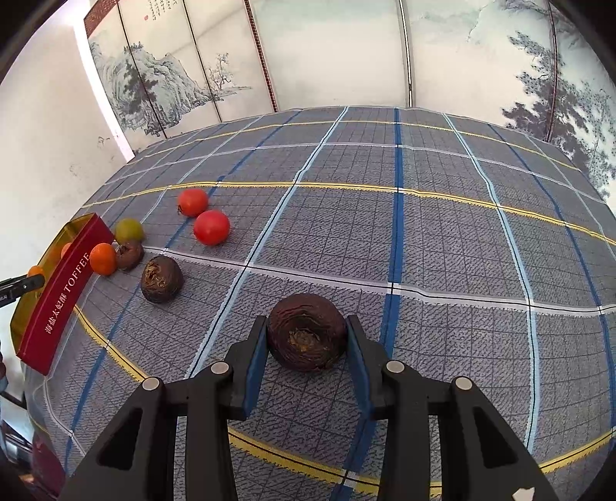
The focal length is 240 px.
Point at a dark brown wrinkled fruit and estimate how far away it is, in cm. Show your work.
Pixel: (307, 329)
Edge pixels: (266, 332), (346, 332)
Apparent size = 346 - 266 = 80 px
Actual size ≈ 3.7 cm
Distance = focal length × actual size / apparent size = 240 × 3.7 / 80 = 11.1 cm
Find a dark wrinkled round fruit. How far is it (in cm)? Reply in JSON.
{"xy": [129, 254], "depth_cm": 19.5}
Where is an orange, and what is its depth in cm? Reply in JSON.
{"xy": [103, 265], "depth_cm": 19.1}
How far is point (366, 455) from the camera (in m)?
0.082
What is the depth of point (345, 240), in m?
0.173
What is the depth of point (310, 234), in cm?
18.3
